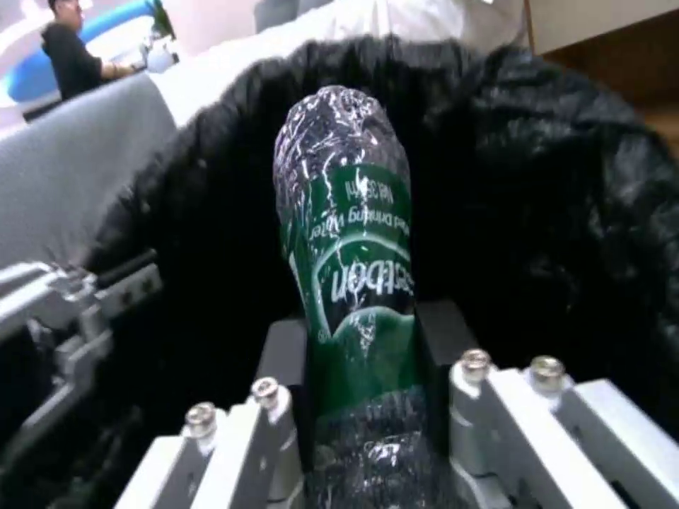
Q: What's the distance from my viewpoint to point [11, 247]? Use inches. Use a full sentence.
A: The scene depth at point [11, 247] is 16.0 in.
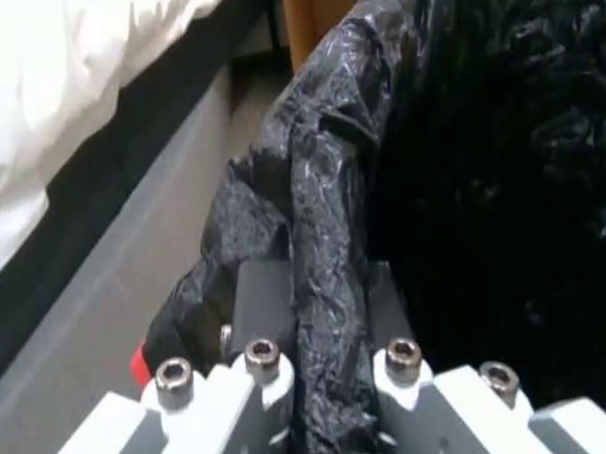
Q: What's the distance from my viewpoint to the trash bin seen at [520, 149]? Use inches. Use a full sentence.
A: The scene depth at the trash bin seen at [520, 149] is 7.1 in.
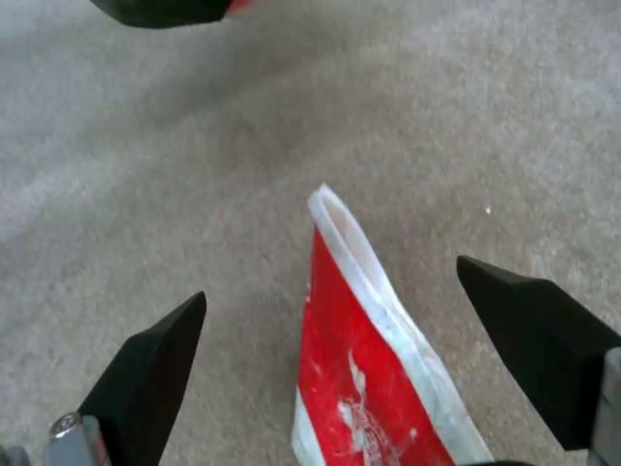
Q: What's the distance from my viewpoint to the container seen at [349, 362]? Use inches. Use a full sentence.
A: The scene depth at the container seen at [349, 362] is 5.4 in.
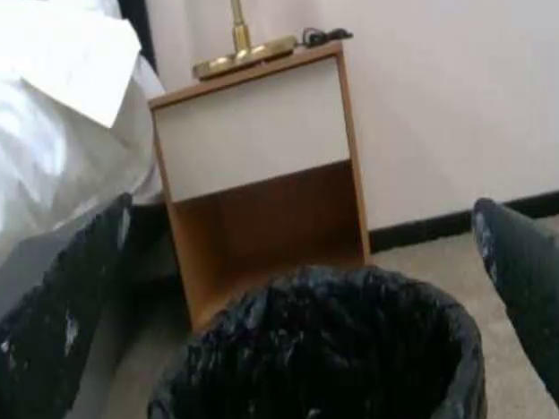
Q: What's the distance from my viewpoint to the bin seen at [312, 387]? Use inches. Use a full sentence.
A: The scene depth at the bin seen at [312, 387] is 17.3 in.
